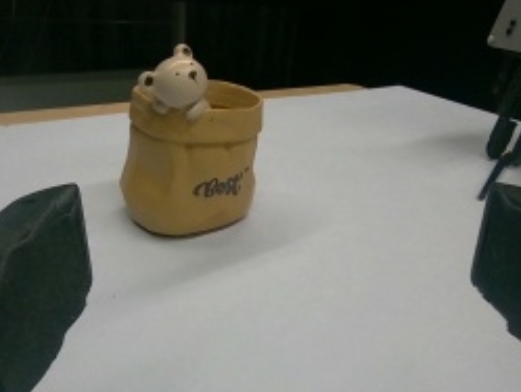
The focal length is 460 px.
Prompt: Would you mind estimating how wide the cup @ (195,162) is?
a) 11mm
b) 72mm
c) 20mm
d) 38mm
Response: b

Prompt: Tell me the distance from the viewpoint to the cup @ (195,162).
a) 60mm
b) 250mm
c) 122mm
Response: b

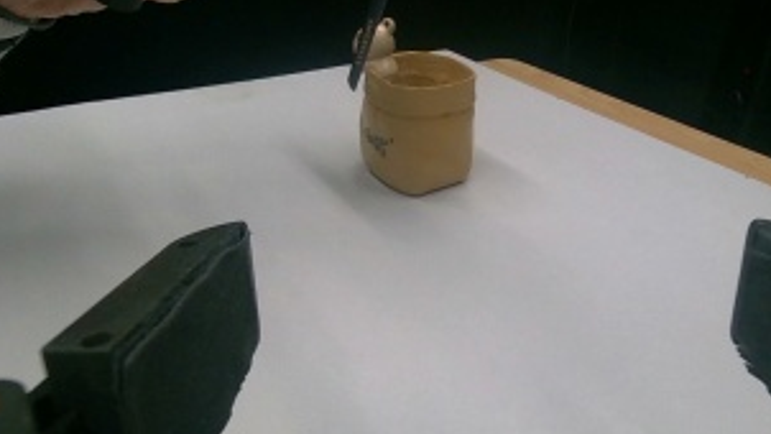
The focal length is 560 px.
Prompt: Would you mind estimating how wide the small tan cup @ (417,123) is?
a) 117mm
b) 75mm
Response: b

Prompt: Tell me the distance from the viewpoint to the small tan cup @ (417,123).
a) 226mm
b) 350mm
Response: b

